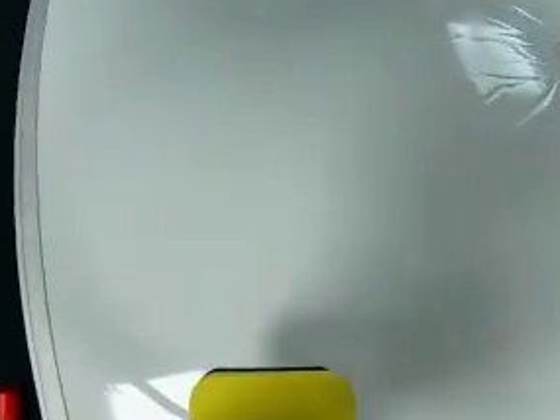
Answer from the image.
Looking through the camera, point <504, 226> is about 20 cm away.
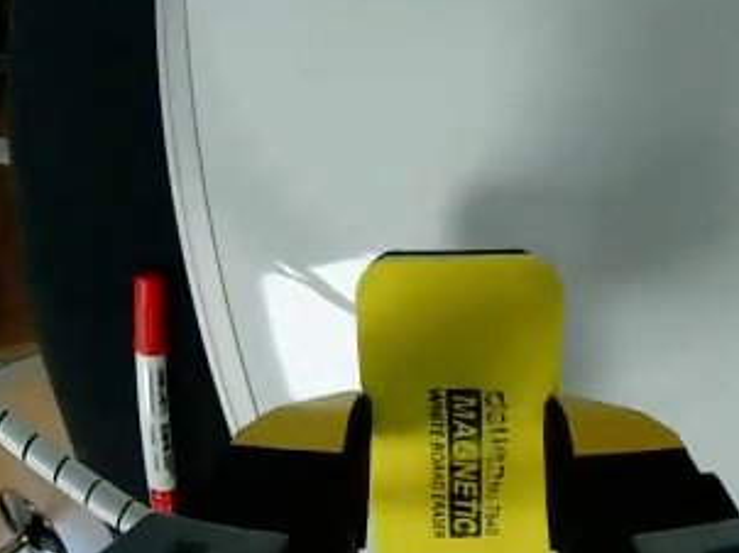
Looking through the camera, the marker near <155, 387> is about 24 cm away.
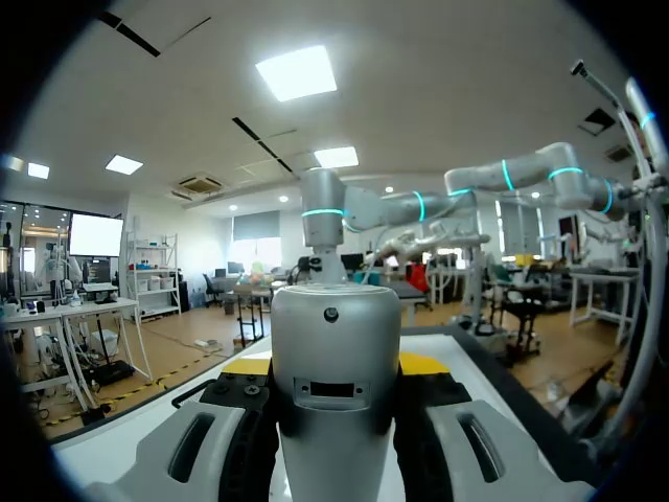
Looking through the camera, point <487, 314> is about 244 cm away.
